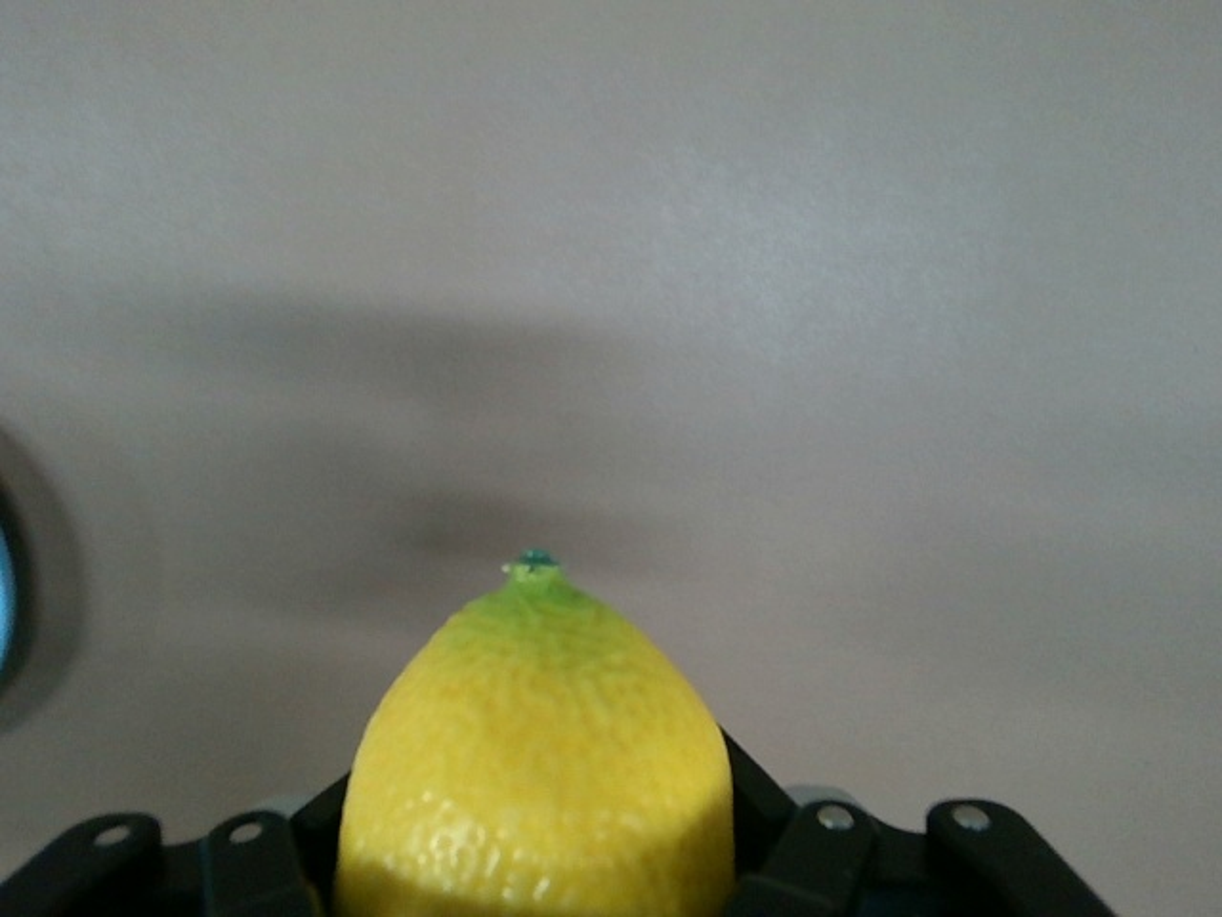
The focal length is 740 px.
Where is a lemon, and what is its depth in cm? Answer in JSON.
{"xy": [541, 768], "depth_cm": 9.3}
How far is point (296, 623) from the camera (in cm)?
35.6
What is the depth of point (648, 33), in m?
0.301
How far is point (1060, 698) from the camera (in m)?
0.361
